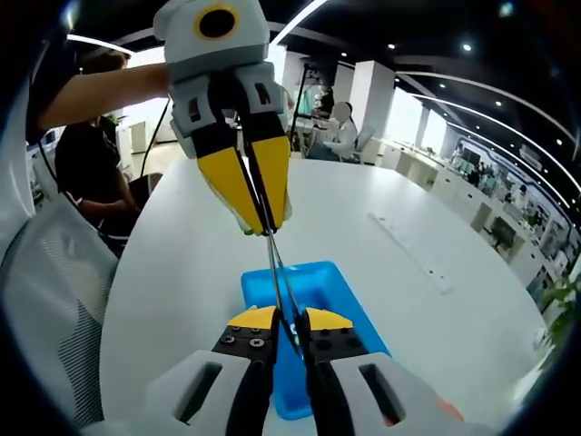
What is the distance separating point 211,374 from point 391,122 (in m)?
5.207

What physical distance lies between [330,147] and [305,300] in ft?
6.812

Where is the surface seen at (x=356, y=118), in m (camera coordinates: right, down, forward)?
(1.403, -2.252, 3.588)

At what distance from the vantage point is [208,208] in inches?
15.79

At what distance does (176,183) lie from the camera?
48.3 centimetres

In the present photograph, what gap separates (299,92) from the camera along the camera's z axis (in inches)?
62.44

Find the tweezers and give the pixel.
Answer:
(277, 273)

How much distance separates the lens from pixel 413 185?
879mm

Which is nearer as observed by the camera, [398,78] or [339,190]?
[339,190]

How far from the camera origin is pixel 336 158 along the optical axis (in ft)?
6.978

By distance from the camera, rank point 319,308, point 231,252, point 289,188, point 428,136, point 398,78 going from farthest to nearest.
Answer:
point 428,136
point 398,78
point 289,188
point 231,252
point 319,308

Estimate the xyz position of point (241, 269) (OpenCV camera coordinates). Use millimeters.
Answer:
(-78, 72, 281)

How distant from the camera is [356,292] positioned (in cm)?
27.5

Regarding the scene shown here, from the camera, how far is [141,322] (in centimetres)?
16.5

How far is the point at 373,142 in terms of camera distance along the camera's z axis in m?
3.490

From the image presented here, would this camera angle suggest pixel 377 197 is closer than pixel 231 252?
No

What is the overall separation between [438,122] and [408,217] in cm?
605.5

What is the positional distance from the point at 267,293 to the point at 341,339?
0.179m
